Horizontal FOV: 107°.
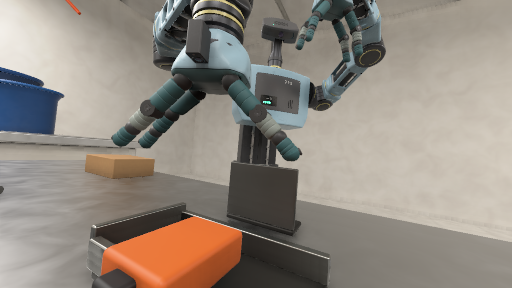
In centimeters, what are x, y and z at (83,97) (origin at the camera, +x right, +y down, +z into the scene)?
(-349.2, -94.1, 383.7)

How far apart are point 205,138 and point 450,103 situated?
5.968 m

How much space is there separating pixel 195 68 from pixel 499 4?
19.192ft

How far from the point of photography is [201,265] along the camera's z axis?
0.364 feet

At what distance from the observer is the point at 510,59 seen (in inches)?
126.75

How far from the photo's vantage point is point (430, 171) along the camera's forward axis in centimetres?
359.7

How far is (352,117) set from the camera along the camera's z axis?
14.020ft

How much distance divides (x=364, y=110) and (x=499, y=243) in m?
4.430

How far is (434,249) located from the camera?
0.898 ft

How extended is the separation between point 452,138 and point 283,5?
13.783 feet

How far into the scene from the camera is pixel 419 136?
3707mm

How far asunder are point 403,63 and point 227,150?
472.7cm

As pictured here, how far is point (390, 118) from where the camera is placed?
12.939 ft

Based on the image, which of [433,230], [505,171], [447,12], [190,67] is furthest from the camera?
[447,12]

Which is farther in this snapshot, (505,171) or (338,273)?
(505,171)

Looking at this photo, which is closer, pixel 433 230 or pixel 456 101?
pixel 433 230

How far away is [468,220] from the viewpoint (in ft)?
10.893

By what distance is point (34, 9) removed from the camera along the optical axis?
3.199 metres

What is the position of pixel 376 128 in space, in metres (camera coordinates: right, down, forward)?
(2.573, -0.331, 4.046)

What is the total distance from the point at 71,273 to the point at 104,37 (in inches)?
218.72

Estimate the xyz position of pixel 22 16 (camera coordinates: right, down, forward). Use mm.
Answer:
(-3809, -2080, 3091)

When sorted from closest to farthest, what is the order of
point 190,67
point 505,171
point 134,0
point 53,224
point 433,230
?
point 190,67 → point 53,224 → point 433,230 → point 505,171 → point 134,0

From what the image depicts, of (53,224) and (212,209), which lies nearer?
(53,224)
